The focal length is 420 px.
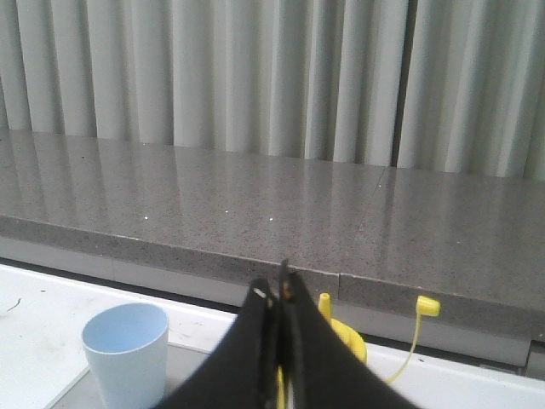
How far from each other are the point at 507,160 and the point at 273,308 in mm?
1064

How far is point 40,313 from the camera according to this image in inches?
23.91

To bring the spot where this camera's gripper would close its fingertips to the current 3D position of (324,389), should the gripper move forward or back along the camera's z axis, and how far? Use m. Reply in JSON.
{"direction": "back", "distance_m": 0.051}

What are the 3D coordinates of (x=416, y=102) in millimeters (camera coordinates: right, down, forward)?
(357, -223, 1024)

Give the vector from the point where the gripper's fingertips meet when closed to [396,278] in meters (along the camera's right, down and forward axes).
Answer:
(0.156, 0.073, 0.413)

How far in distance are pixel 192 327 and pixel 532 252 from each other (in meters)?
0.497

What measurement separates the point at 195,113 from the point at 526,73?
85.1 centimetres

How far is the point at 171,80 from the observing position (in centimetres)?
128.1

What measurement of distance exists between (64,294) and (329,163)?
0.705 m

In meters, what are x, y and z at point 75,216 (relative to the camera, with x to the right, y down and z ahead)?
(-0.329, 0.036, 0.714)

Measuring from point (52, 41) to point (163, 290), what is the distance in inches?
43.25

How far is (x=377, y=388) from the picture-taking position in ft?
0.215

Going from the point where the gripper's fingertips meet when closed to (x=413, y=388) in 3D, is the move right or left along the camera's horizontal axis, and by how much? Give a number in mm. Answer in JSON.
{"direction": "right", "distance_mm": 160}

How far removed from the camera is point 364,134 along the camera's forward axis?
3.687 feet

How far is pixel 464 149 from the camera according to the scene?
1.020 metres

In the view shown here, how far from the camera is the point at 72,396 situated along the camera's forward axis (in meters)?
0.411

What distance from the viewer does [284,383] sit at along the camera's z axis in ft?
0.332

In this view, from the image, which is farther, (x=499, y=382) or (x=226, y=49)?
(x=226, y=49)

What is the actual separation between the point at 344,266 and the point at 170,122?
928mm

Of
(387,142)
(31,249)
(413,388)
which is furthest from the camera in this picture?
(387,142)

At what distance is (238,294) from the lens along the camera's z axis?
60.2 cm

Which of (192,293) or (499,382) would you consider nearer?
(499,382)

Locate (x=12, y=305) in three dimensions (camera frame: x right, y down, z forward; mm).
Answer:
(-380, 163, 625)

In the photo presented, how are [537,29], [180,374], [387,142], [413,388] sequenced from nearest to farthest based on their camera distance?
[180,374], [413,388], [537,29], [387,142]

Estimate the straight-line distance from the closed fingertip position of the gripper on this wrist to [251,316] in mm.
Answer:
28

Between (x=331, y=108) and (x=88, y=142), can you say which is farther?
(x=88, y=142)

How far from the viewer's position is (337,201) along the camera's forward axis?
0.808 meters
